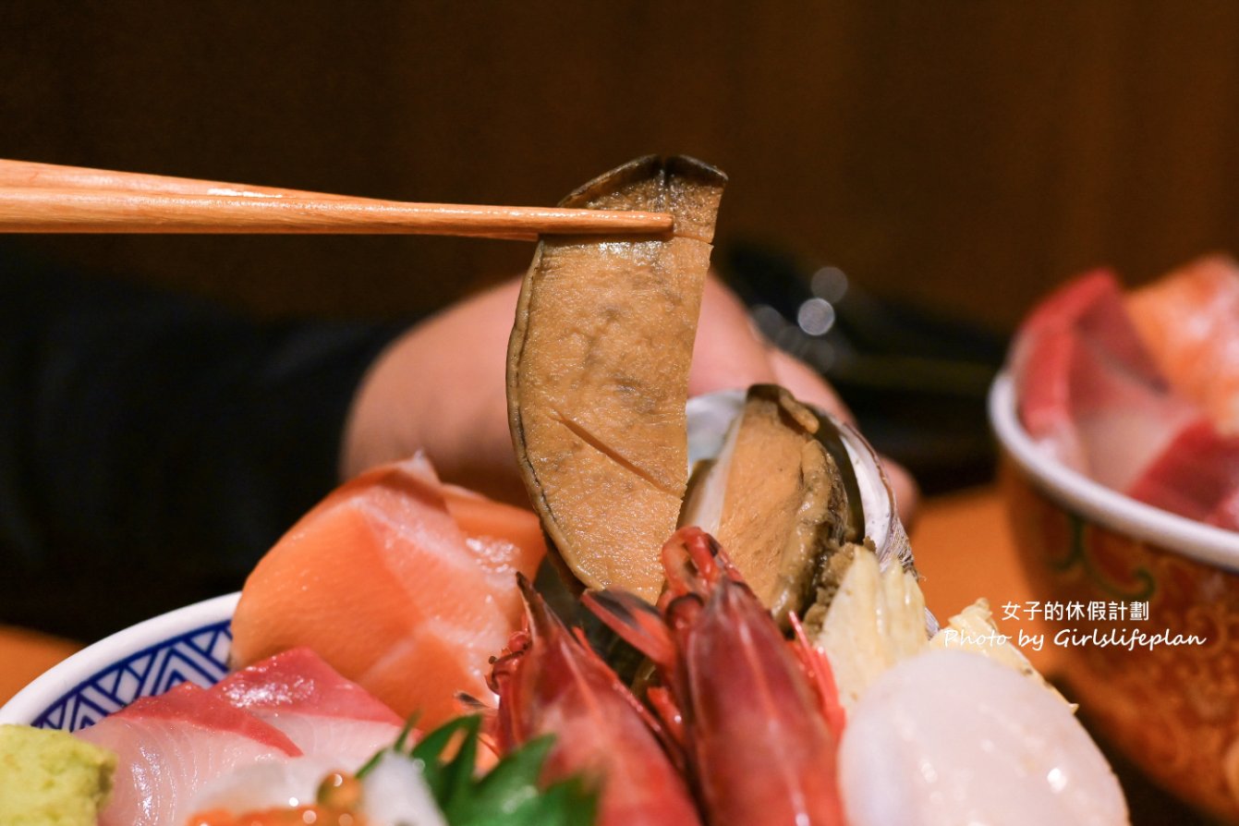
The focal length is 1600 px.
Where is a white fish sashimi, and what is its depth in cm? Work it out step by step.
Location: (312, 707)
Edges: (233, 675), (392, 742)
Size in the image = √((392 - 233)² + (742 - 675)²) = 173 px
Actual size ≈ 2.3 cm
Distance = focal length · actual size / size in the image = 1600 · 2.3 / 173 = 21.3 cm
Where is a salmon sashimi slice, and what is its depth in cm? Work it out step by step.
Location: (394, 589)
Edges: (236, 613), (535, 568)
Size in the image = √((535 - 236)² + (613 - 568)²) = 302 px
Actual size ≈ 4.3 cm
Distance = focal length · actual size / size in the image = 1600 · 4.3 / 302 = 22.8 cm
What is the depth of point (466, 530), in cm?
24.0
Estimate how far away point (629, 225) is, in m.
0.212
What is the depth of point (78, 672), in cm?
20.9
